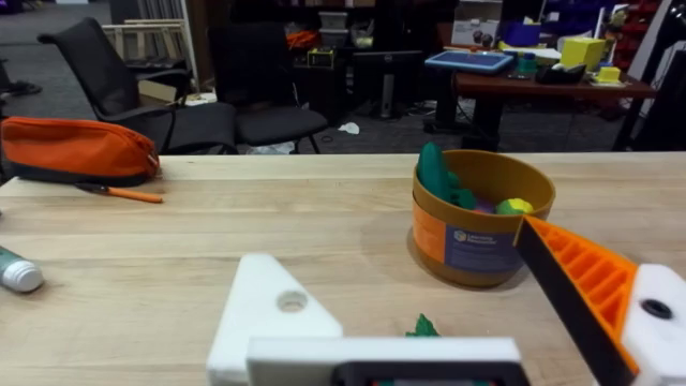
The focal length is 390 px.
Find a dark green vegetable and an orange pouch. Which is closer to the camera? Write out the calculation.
Dark green vegetable: at (426, 324), depth ≈ 31.8 cm
Orange pouch: at (74, 149), depth ≈ 56.8 cm
Comparison: 31.8 < 56.8
Closer: dark green vegetable
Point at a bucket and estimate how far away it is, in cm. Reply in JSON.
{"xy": [479, 219], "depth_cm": 34.7}
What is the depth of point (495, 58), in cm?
162.9
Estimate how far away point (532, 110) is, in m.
3.543
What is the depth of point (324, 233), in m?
0.485
